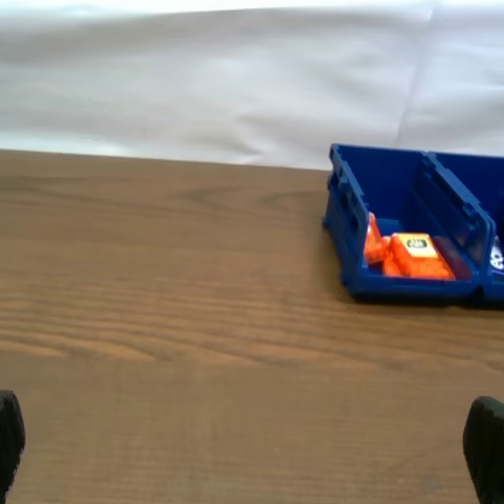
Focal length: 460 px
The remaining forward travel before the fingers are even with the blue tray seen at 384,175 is 394 mm.
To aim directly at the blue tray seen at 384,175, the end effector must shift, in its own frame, down.
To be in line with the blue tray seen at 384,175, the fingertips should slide 127 mm right.
